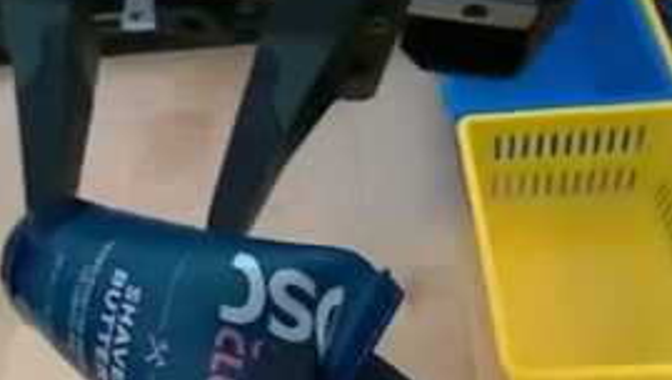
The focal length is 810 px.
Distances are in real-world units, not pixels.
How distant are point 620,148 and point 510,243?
7.2cm

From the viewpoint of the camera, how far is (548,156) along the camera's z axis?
16.99 inches

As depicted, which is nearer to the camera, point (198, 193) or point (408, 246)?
point (408, 246)

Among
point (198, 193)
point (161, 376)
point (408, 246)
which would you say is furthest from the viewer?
point (198, 193)

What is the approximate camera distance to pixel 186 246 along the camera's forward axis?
0.385 ft

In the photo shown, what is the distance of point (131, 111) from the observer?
52.7 cm

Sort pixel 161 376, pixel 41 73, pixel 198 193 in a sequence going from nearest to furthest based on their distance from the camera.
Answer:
1. pixel 161 376
2. pixel 41 73
3. pixel 198 193

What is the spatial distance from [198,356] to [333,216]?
34.7 centimetres

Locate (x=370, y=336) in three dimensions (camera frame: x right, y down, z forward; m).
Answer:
(0.004, 0.017, 0.096)

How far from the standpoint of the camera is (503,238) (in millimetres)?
434

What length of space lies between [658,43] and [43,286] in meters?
0.391

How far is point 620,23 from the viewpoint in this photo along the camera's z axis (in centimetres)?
48.7

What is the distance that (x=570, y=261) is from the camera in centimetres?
42.4

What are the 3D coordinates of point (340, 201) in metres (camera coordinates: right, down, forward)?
(0.001, 0.007, 0.462)

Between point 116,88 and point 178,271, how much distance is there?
1.497ft

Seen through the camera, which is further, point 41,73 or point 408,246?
point 408,246

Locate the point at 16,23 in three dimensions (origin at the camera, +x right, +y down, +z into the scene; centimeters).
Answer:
(-6.9, -3.6, 16.9)

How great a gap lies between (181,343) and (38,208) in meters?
0.059

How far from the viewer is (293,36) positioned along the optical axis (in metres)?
0.176

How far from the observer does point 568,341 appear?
391mm

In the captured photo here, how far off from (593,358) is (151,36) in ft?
1.162

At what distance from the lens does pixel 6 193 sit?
0.481m
